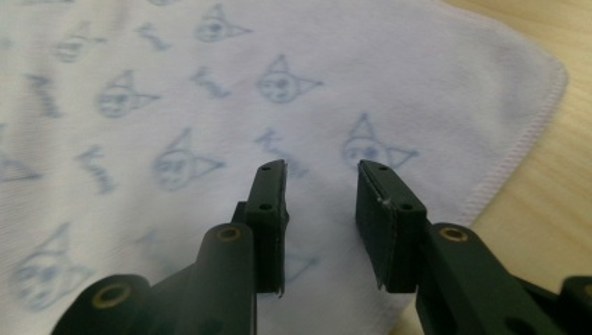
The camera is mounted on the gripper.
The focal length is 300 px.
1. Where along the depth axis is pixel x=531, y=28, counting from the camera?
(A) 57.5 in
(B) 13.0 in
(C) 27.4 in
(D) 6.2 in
(D)
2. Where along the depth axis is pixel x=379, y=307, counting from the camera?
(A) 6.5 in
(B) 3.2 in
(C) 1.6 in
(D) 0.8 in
(B)
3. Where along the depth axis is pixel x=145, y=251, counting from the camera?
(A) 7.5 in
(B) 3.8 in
(B)
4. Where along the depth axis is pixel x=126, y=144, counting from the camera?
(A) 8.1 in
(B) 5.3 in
(B)
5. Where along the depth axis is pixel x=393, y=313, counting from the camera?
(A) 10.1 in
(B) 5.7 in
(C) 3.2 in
(C)
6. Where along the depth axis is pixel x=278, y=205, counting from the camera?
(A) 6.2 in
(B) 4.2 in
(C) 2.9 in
(C)
